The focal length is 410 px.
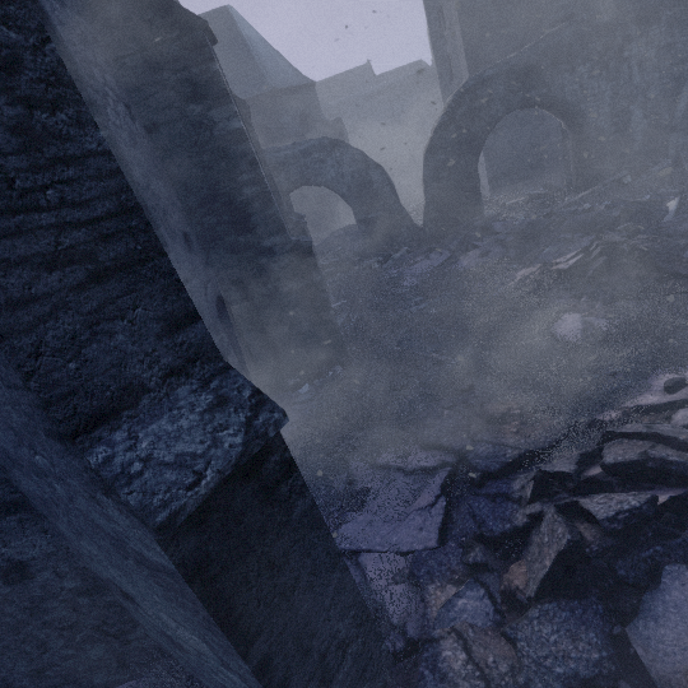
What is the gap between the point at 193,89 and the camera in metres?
5.35

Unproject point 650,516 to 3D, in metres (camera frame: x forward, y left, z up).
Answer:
(2.26, -1.74, -0.98)

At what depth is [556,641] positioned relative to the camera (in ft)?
6.72

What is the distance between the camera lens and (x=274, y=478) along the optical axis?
170cm

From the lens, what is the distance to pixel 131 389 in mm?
1439

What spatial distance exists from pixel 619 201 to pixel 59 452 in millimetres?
9851

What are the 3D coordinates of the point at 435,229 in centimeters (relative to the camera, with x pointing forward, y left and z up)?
(1189, -264, 328)

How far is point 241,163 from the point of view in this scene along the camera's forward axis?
225 inches

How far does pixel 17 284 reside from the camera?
3.99ft

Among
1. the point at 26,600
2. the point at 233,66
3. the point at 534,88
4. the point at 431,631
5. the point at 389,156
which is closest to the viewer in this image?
the point at 431,631

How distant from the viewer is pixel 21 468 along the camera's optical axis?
6.28ft

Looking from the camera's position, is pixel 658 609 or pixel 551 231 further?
pixel 551 231

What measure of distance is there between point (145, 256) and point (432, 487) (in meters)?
2.83

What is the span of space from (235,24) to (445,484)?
2583cm

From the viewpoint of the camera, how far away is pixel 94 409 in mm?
1347

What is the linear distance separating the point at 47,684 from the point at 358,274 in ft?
30.5

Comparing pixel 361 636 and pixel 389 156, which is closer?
pixel 361 636

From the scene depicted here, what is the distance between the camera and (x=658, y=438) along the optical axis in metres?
2.70

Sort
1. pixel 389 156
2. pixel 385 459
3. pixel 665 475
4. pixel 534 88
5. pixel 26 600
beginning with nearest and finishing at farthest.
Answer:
pixel 665 475
pixel 26 600
pixel 385 459
pixel 534 88
pixel 389 156

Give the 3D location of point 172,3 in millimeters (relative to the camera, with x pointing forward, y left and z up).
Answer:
(4994, 2029, 4028)

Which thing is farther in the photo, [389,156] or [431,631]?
[389,156]

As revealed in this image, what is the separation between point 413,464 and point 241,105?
28.8 ft

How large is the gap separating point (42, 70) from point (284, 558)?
194 centimetres
